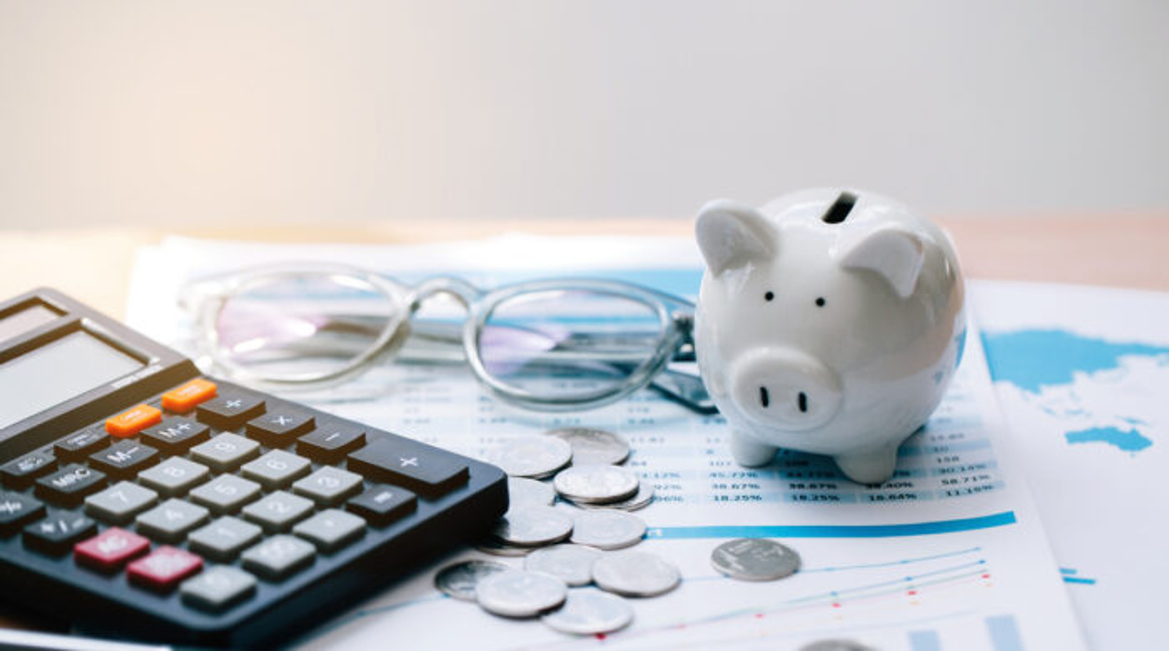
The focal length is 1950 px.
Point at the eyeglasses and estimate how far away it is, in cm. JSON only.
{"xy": [488, 336], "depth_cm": 57.2}
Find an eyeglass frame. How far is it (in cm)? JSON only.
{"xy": [476, 319], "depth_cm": 57.0}
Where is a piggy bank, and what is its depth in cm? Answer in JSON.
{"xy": [825, 326], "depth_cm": 45.4}
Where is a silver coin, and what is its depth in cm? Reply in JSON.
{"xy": [520, 593], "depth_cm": 43.3}
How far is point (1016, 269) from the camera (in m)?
0.627
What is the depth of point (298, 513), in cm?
43.4
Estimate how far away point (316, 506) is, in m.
0.441
